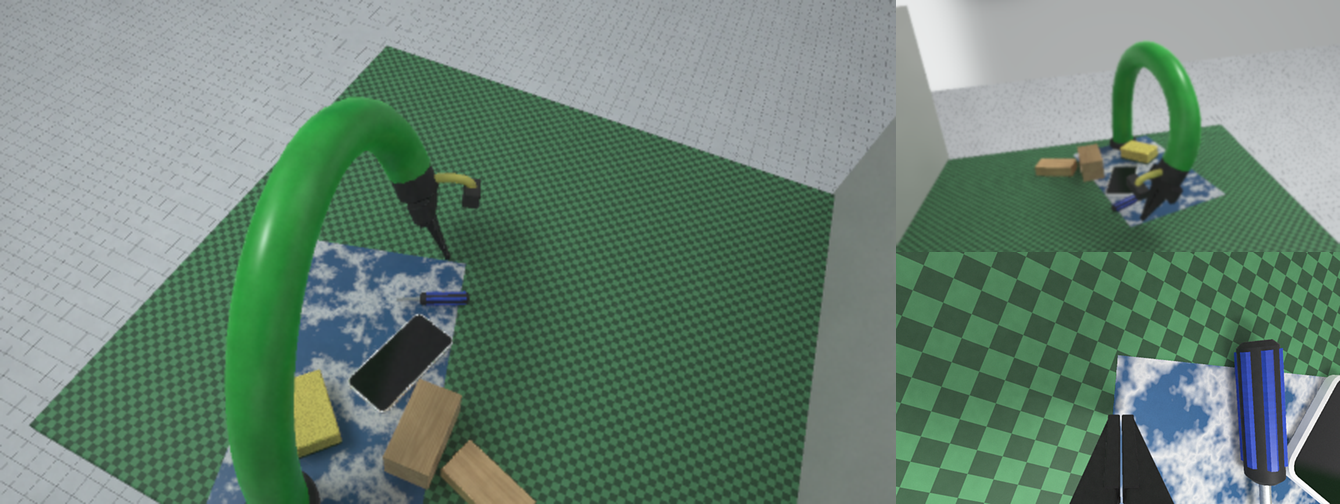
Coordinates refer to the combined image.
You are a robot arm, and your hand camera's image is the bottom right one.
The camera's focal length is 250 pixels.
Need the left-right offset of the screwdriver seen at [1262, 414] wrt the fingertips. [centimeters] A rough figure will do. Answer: 7 cm to the right
